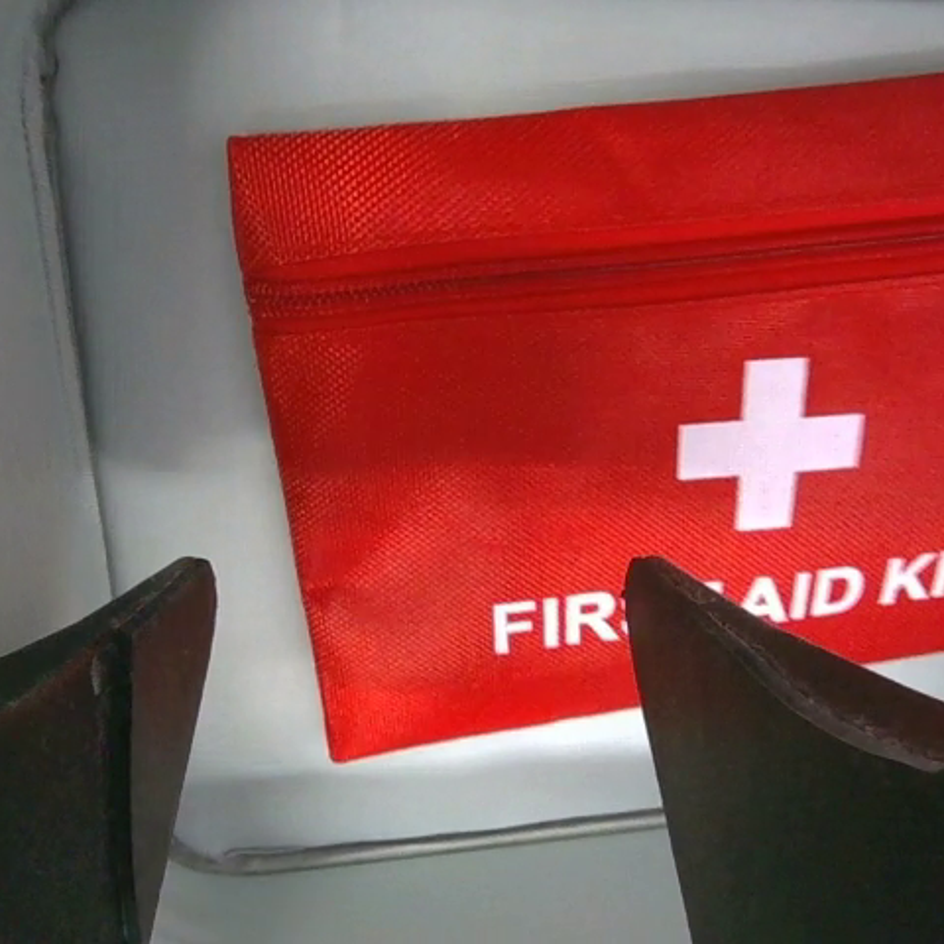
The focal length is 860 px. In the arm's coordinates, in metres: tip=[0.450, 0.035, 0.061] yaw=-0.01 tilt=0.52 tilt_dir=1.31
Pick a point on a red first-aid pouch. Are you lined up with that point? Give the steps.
Red first-aid pouch: at (746, 333)
Spot straight below the gripper: (404, 517)
Gap right in the image ≈ 0.065 m
Gap up in the image ≈ 0.037 m
Image right, in the arm's axes = (cos(yaw), sin(yaw)) = (cos(-0.01), sin(-0.01)) = (1.000, -0.010)
Image up, in the arm's axes = (-sin(yaw), cos(yaw)) = (0.010, 1.000)
Move = gap right × image right + gap up × image up = 0.065 × (1.000, -0.010) + 0.037 × (0.010, 1.000) = (0.065, 0.036) m
Goal = tip + move = (0.450, 0.035) + (0.065, 0.036) = (0.515, 0.071) m
Length of the move = √(0.065² + 0.036²) = 0.074 m
Lined up (within 0.02 m)? 0.074 ≥ 0.02, so no
